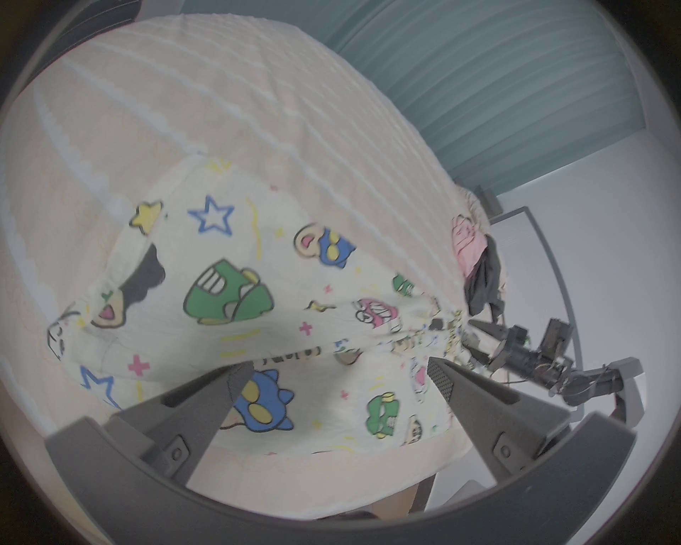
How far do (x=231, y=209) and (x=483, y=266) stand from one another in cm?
61.6

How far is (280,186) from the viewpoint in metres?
0.16

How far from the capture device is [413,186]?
40.4 cm

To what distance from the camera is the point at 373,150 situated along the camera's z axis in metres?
0.33

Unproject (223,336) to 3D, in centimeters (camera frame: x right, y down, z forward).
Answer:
(-6.5, 3.6, 8.8)

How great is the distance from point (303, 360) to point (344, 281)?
71mm

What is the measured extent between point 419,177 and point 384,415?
562mm

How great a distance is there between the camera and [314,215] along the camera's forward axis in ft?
0.57

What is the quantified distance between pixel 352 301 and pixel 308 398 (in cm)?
8.2

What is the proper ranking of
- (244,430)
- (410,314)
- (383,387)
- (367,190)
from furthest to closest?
(367,190)
(410,314)
(383,387)
(244,430)

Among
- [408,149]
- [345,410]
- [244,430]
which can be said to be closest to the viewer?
[244,430]

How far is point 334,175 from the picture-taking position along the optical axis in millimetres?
216

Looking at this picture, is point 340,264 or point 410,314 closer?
point 340,264

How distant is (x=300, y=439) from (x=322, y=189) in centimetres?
22.5

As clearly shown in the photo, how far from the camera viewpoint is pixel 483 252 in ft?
1.60

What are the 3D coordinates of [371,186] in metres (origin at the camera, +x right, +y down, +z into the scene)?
(0.049, -0.132, 0.267)

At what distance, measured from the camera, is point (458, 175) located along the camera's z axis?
1329 millimetres

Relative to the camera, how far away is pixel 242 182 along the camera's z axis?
11.0 cm

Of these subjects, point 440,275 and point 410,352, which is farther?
point 440,275

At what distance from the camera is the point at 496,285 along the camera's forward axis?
1.605ft

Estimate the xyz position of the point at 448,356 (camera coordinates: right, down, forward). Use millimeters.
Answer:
(172, 135, 252)

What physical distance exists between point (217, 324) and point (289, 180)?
0.469 feet

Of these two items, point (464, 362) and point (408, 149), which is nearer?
point (464, 362)
